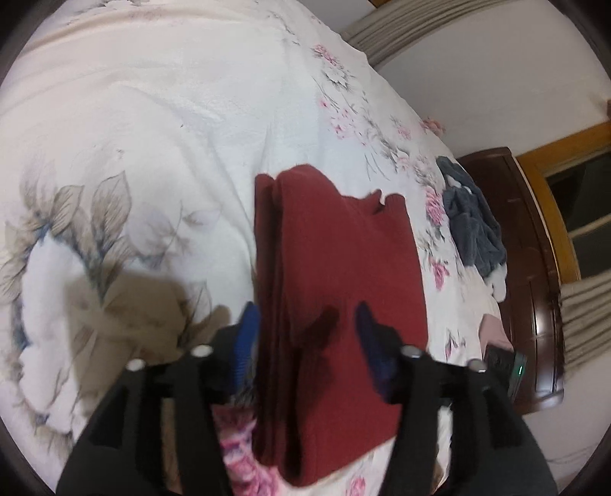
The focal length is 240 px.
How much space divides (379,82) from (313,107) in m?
0.671

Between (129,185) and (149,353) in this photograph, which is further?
(129,185)

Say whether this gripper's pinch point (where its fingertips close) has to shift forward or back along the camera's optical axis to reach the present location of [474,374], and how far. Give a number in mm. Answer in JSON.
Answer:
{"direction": "back", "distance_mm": 70}

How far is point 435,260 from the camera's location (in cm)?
53.7

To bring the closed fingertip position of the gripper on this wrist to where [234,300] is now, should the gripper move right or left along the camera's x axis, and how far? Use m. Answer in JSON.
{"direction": "left", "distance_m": 0.054}

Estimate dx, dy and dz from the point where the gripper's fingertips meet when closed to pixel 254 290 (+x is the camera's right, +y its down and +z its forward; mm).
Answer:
(-42, -3, 53)

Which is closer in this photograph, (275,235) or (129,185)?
(129,185)

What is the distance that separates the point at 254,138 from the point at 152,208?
152mm

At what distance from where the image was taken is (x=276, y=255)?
19.7cm

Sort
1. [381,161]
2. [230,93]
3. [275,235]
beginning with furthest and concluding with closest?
[381,161]
[230,93]
[275,235]

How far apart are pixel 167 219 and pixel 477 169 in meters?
1.846

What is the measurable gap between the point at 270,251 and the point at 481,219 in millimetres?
1025

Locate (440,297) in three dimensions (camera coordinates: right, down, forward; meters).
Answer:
(0.322, 0.111, 0.497)

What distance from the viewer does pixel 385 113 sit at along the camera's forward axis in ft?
2.173

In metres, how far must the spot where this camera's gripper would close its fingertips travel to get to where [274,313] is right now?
0.054

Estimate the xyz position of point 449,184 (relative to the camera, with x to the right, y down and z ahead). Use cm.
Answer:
(65.5, -31.1, 91.1)

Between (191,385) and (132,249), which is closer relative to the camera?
(191,385)

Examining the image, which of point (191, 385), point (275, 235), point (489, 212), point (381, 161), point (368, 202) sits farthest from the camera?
point (489, 212)

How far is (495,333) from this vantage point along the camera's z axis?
0.729 m

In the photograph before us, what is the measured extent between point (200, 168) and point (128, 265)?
0.102 meters

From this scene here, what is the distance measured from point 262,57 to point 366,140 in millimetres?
291

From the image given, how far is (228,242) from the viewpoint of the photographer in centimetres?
17.9

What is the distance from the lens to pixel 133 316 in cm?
10.5

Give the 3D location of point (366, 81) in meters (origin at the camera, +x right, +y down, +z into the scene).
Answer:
(0.207, -0.595, 0.648)

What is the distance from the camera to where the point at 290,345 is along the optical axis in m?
0.163

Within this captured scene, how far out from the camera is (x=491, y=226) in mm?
889

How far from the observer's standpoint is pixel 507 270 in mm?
1009
